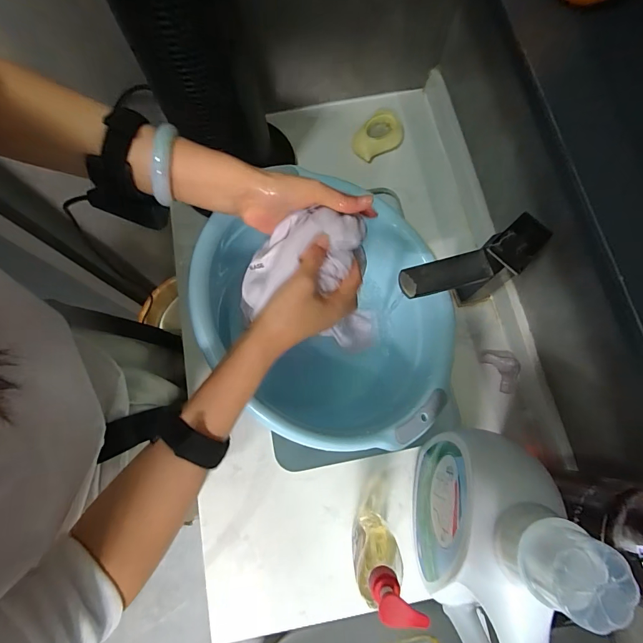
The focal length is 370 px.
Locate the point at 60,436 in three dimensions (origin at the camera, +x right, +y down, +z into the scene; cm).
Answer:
(-19.5, 8.6, 27.7)

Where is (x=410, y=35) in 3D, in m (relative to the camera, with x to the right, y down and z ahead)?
(0.146, -0.468, 0.606)

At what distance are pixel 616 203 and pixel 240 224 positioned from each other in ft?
1.330

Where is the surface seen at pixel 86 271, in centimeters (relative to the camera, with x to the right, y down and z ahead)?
(-56.9, -12.0, 89.7)

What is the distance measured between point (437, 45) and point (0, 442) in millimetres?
765

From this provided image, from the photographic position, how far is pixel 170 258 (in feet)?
3.589

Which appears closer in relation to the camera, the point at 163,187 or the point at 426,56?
the point at 163,187

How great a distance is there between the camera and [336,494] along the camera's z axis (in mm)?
516

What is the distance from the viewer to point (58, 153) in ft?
1.008

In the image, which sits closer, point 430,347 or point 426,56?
point 430,347

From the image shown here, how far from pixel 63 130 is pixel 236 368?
0.762 feet

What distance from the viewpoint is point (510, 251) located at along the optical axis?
0.385 m

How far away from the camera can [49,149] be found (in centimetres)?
30.3

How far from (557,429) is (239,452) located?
1.443ft

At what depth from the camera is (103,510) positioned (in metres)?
0.279

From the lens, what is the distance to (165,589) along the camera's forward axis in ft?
3.911

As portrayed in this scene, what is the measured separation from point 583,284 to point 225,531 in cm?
54.1

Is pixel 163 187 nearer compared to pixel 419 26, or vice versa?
pixel 163 187

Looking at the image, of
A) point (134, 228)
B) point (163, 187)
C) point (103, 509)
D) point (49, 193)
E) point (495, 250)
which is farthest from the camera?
point (134, 228)

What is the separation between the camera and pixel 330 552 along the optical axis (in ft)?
1.639

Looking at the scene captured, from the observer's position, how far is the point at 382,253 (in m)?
0.615

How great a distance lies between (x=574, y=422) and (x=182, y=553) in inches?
49.50

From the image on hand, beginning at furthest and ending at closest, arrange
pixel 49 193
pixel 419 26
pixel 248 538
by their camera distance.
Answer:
pixel 49 193, pixel 419 26, pixel 248 538
